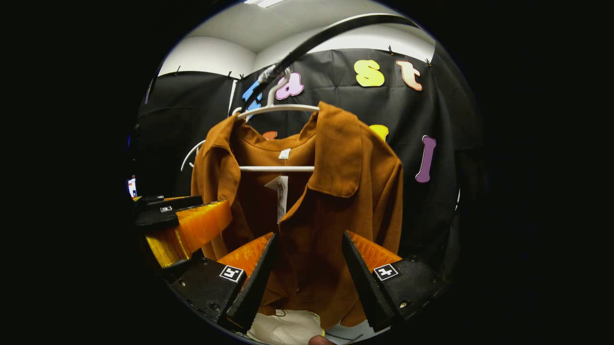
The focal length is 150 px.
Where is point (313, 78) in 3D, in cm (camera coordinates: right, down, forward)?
(3.5, -68.1, 59.9)

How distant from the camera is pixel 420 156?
513 millimetres

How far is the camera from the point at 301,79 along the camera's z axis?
63.0 cm

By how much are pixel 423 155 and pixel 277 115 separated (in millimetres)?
800

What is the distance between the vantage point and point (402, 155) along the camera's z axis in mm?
551

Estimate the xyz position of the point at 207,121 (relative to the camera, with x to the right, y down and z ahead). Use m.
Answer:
(-0.664, -0.471, 0.690)

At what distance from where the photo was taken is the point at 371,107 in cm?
54.5

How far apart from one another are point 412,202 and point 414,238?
1.022ft

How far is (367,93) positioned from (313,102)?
0.292 metres

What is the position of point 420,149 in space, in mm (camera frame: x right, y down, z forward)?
(543, -187, 502)

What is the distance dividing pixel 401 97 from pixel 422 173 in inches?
17.56

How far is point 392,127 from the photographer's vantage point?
0.534 meters

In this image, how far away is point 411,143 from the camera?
1.690 feet

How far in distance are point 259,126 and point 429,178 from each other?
0.983 meters

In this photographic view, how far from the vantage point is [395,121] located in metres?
0.518

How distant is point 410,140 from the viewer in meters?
0.514

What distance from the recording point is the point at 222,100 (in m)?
0.653

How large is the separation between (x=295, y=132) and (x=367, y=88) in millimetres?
479
